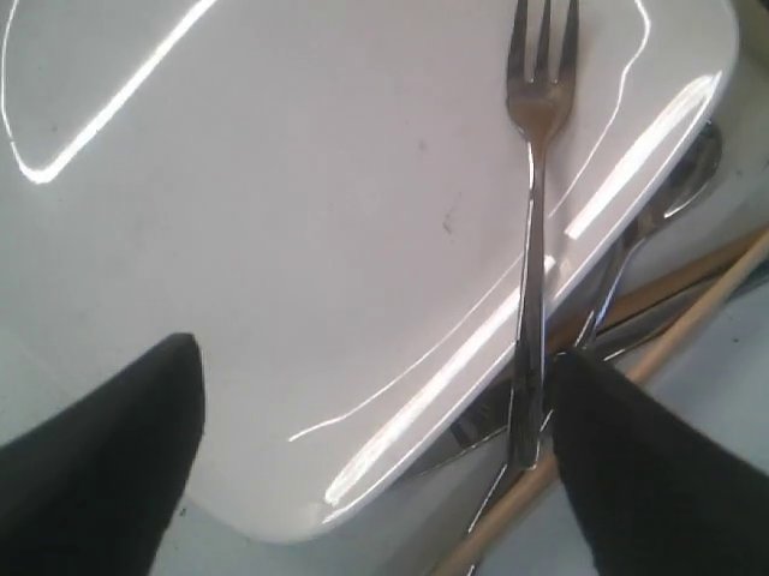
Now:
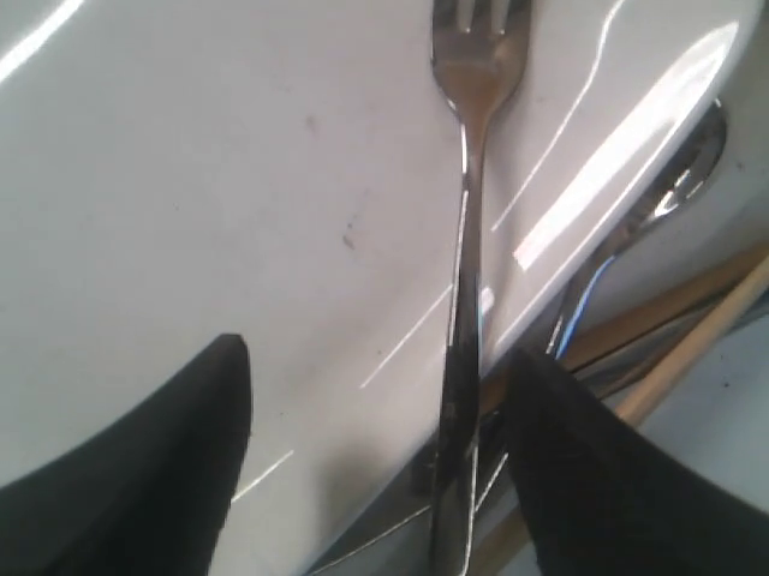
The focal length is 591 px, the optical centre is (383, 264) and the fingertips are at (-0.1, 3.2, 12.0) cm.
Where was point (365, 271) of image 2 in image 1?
[460, 248]
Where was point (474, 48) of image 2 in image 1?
[536, 92]
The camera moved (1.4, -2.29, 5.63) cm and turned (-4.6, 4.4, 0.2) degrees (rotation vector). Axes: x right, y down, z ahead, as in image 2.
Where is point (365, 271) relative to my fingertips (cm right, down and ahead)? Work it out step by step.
Same point in image 1: (460, 248)
Lens distortion: small
With the camera's turn undone = (460, 248) rotated by (4.6, -4.4, -0.2) degrees = (414, 200)
Parallax in y = 200 - 271 = -71 px
Pixels from centre = 200 - 264 = -64 px
Depth = (focal length · move down - pixels from centre · move ahead) / parallax = (591 · (-2.29) - (-64) · 5.63) / (-71) = (-1353.39 - (-360.32)) / (-71) = -993.07 / (-71) = 14.0 cm
Right of the camera = (x - centre x) · depth / focal length = (365 - 383) · 14.0 / 591 = -0.4 cm
Down from the camera = (y - centre y) · depth / focal length = (271 - 264) · 14.0 / 591 = 0.2 cm
Offset = (right, down, depth) - fingertips = (-0.4, 0.2, 14.0) - (-0.1, 3.2, 12.0) = (-0.3, -3.0, 2.0) cm
If I closed now, would that point be between the fingertips? no
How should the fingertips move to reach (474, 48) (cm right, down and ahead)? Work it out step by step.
Same point in image 1: (536, 92)
Lens distortion: small
With the camera's turn undone = (536, 92) rotated by (4.6, -4.4, -0.2) degrees = (491, 42)
Parallax in x = 491 - 474 = 17 px
Pixels from centre = 491 - 383 = 108 px
Depth = (focal length · move right - pixels from centre · move ahead) / parallax = (591 · 1.4 - 108 · 5.63) / 17 = (827.4 - 608.04) / 17 = 219.36 / 17 = 12.9 cm
Right of the camera = (x - centre x) · depth / focal length = (474 - 383) · 12.9 / 591 = 2.0 cm
Down from the camera = (y - centre y) · depth / focal length = (48 - 264) · 12.9 / 591 = -4.7 cm
Offset = (right, down, depth) - fingertips = (2.0, -4.7, 12.9) - (-0.1, 3.2, 12.0) = (2.1, -7.9, 0.9) cm
If I closed now, would that point be between the fingertips? no
